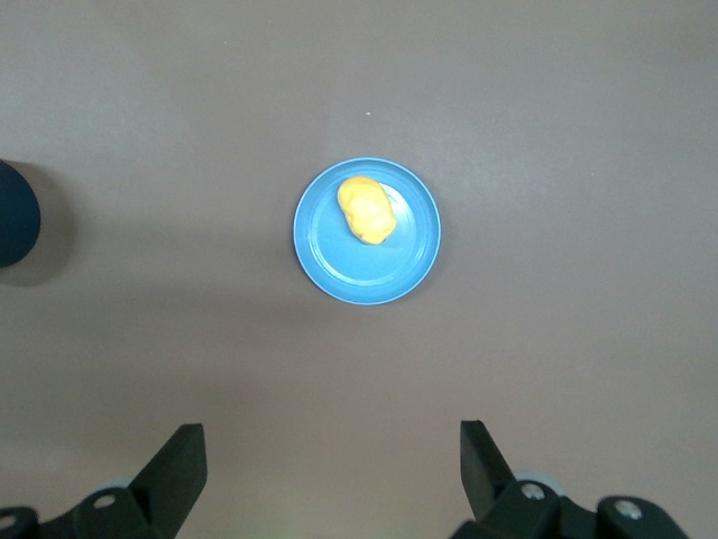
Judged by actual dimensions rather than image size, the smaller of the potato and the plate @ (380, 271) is the potato.
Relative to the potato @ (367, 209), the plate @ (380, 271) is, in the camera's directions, 0.019 metres right, 0.078 metres down and 0.059 metres forward.
